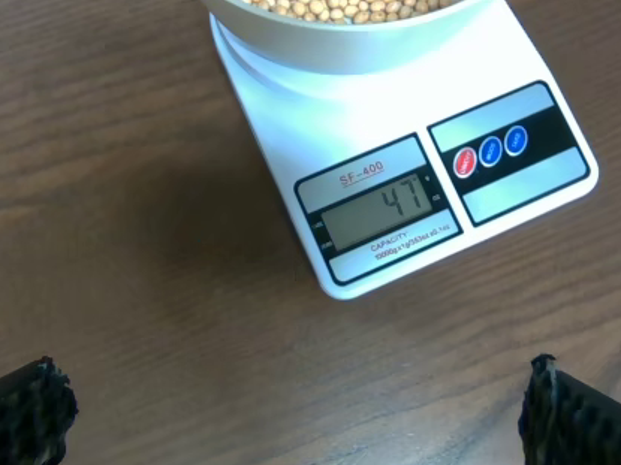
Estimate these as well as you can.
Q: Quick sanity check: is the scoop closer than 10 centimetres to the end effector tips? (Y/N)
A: N
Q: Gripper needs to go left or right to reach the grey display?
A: Right
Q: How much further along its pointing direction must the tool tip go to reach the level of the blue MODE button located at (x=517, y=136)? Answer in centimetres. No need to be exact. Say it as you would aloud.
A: Seventeen centimetres
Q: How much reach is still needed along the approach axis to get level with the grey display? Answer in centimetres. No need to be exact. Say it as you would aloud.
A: Fifteen centimetres
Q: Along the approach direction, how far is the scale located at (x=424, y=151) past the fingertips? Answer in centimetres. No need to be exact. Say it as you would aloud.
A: Sixteen centimetres
